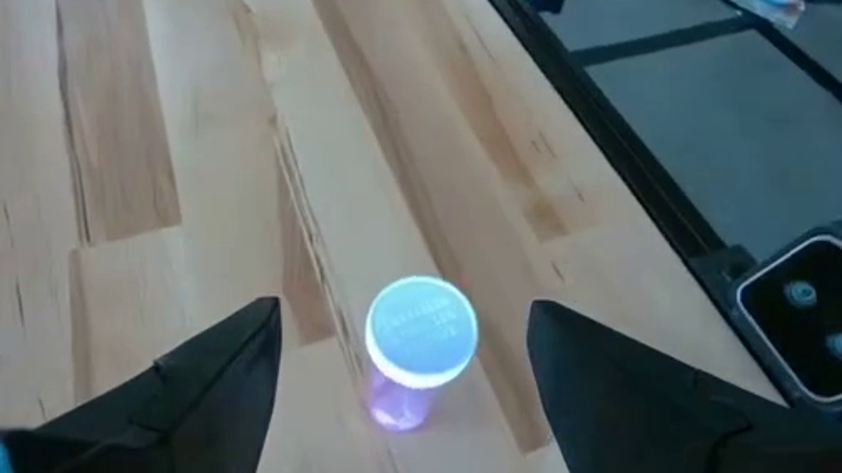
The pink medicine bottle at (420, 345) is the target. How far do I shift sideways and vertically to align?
0.002 metres right, 0.013 metres down.
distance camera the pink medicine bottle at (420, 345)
0.127 metres.
